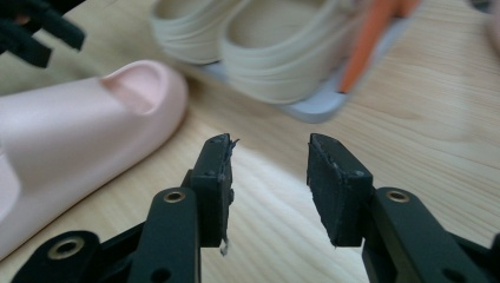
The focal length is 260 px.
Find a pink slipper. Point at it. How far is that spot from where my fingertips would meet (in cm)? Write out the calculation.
Where the fingertips would meet: at (269, 156), depth ≈ 11.2 cm
Pink slipper: at (81, 126), depth ≈ 18.6 cm
Ahead = object depth − fingertip depth = 18.6 − 11.2 = 7.4 cm
Right of the fingertips ≈ -13.1 cm
Down from the fingertips ≈ -1.7 cm
Distance = √(ahead² + right² + down²) = √(7.4² + (-13.1)² + (-1.7)²) = 15.1 cm
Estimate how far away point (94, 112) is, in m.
0.188
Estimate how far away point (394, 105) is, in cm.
20.1
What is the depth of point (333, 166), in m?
0.079
